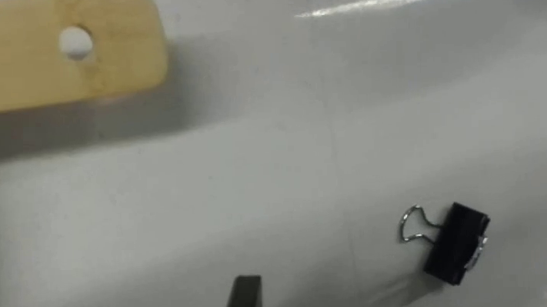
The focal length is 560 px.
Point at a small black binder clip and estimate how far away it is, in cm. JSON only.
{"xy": [458, 245], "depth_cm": 23.3}
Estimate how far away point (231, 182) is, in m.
0.190
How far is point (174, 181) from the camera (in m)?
0.181
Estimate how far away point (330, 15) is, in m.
0.190
